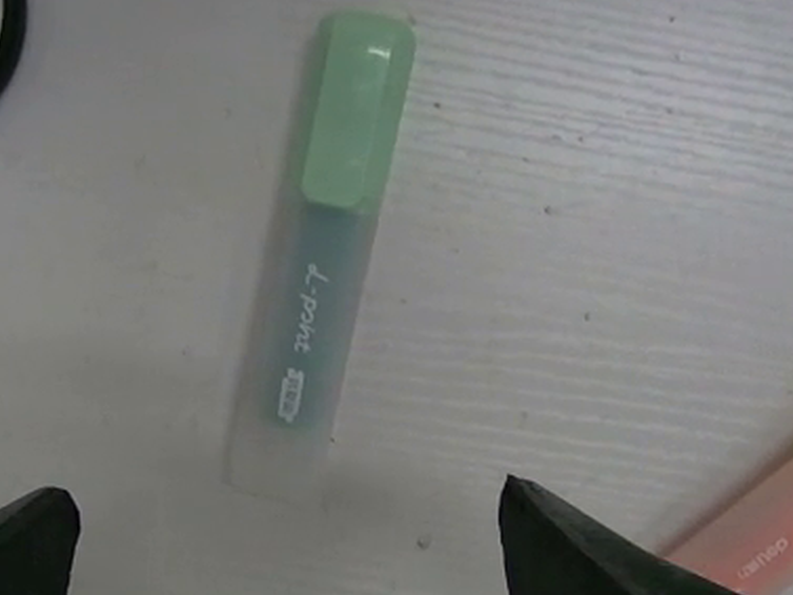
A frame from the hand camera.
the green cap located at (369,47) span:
1.8 inches
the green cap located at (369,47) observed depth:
7.5 inches
